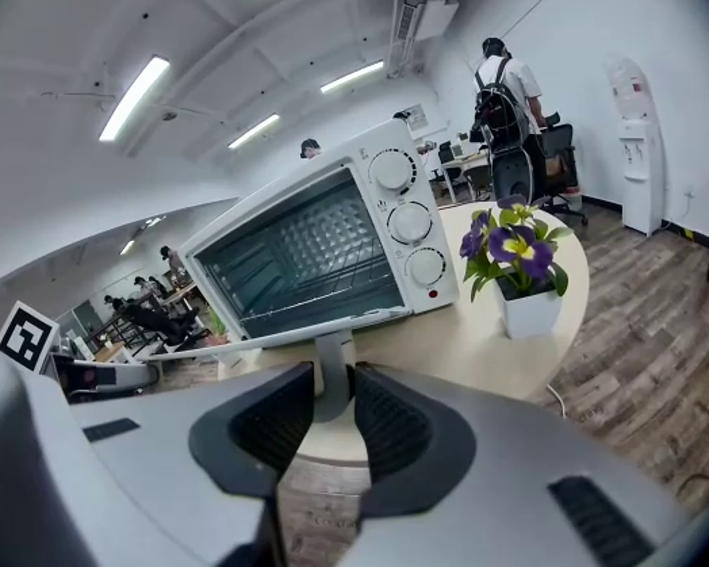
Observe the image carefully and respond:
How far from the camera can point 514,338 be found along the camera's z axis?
21.0 centimetres

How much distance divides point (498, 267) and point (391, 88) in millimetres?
5293

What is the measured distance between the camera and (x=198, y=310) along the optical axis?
2396mm

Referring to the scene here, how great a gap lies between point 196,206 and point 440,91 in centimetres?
571.5

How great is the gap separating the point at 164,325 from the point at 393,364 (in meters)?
2.910

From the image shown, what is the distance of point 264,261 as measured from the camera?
0.496 metres

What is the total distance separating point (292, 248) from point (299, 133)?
15.849ft

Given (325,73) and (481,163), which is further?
(325,73)

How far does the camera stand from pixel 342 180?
0.258 meters

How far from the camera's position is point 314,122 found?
12.275ft

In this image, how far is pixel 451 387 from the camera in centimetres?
7.9

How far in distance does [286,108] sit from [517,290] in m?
5.282

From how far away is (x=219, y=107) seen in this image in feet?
7.853

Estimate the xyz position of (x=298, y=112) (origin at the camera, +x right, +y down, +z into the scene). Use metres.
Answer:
(-1.216, -3.872, 3.618)

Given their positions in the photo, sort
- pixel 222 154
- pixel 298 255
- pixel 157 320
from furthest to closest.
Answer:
pixel 222 154, pixel 157 320, pixel 298 255

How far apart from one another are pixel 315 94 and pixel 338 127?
937mm

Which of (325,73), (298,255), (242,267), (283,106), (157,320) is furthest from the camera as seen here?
(283,106)

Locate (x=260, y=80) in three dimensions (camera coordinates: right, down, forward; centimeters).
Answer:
(-155.0, -346.8, 229.5)

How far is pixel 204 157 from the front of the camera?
347.2 cm

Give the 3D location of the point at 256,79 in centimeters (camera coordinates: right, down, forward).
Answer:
(-158.5, -341.6, 221.4)

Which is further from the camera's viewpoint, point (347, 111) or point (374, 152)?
point (347, 111)

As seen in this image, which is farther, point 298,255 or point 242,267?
point 298,255

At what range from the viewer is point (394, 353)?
282 millimetres
